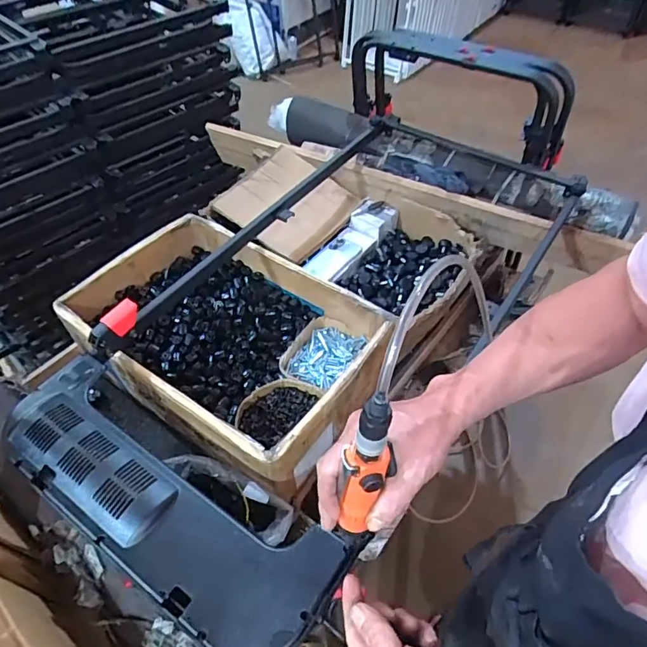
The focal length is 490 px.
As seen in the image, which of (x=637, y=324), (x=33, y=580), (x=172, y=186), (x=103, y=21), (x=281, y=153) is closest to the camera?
(x=637, y=324)

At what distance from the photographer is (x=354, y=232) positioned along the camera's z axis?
1.135 metres

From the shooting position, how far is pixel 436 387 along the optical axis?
0.480 metres

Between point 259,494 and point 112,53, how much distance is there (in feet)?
4.331

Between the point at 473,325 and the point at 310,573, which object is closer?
the point at 310,573

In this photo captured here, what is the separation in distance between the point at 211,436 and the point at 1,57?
147.3cm

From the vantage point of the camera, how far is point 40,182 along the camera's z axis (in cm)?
141.4

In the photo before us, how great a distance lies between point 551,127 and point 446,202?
0.265 m

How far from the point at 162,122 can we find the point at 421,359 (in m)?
1.194

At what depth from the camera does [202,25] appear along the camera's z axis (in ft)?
5.045

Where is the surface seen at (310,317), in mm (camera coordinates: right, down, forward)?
(-26, -12, 977)

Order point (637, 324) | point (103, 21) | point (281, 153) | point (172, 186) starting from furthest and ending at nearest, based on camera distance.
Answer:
point (103, 21) → point (172, 186) → point (281, 153) → point (637, 324)

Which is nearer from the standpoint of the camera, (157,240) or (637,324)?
(637,324)

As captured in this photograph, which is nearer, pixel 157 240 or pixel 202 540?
pixel 202 540

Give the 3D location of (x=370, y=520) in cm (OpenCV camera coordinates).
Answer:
(4.2, 17.8, 44.2)

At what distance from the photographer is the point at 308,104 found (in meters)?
1.361

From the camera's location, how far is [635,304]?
455mm

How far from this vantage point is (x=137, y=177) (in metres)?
1.633

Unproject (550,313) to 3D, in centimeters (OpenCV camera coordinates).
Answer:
(22.8, -1.0, 49.1)

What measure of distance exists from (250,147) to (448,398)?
3.475 ft

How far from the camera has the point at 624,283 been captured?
46.7cm

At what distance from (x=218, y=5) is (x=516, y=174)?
113.1 centimetres

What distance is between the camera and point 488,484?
57.60 inches
